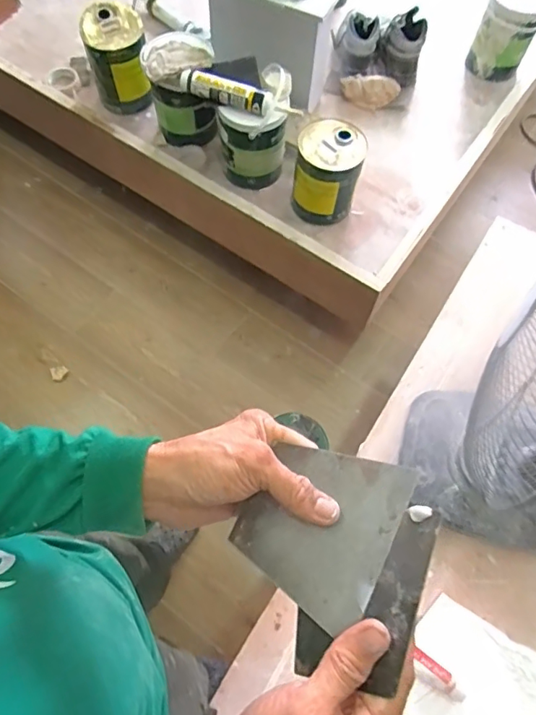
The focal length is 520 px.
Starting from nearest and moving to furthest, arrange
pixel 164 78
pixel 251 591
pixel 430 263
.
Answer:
pixel 164 78, pixel 251 591, pixel 430 263

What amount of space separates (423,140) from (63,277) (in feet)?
4.04

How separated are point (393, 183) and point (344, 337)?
1.586ft

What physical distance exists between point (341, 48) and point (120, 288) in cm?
101.8

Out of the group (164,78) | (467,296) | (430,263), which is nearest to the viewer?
(467,296)

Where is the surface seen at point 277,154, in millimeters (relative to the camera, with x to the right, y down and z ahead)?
(26, -530, 1354)

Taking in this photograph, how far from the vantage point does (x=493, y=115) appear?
149.0 cm

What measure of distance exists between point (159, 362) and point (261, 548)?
48.47 inches

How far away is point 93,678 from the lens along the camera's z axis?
340 mm

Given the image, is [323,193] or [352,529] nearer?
[352,529]

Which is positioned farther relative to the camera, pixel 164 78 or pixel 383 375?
pixel 383 375

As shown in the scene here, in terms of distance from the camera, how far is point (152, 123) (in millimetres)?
1513

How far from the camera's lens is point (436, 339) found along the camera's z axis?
40.18 inches

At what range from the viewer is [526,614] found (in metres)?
0.83

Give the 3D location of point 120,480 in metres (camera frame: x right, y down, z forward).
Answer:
(-0.094, 0.078, 0.328)

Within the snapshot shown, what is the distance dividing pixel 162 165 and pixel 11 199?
88.0 cm

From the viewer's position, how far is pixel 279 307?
5.495 ft

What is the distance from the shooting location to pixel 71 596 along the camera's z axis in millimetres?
368

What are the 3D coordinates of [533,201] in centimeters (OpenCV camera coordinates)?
(97.2, -57.0, 189.4)

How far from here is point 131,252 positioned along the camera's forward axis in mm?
1815

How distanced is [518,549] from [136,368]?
108.1 cm

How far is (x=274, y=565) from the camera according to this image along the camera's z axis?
33.3 cm

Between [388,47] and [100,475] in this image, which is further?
[388,47]
